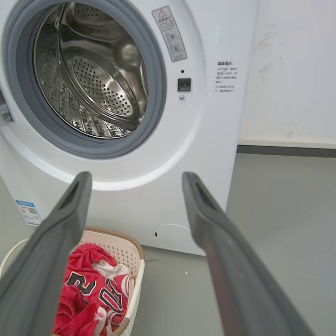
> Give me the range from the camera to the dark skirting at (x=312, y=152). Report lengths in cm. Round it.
108cm
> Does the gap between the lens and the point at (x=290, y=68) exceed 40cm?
Yes
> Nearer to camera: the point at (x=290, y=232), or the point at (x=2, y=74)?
The point at (x=2, y=74)
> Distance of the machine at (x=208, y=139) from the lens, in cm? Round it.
44cm
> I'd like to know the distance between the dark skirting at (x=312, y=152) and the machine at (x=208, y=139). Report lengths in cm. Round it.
83cm
